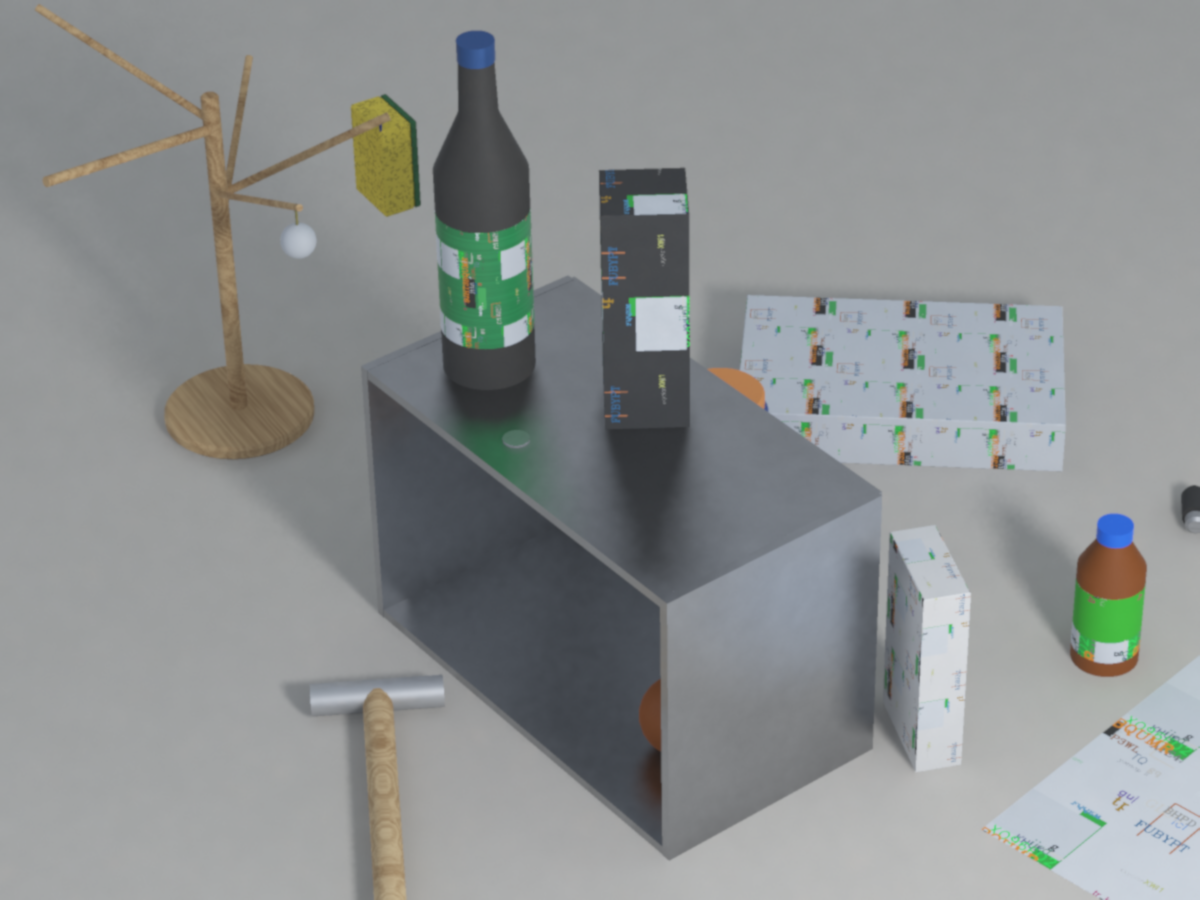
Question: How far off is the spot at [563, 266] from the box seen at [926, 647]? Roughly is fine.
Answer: 0.8 m

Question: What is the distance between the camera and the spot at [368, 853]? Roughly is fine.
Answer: 2.8 m

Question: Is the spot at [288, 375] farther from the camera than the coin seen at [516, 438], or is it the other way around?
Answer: The spot at [288, 375]

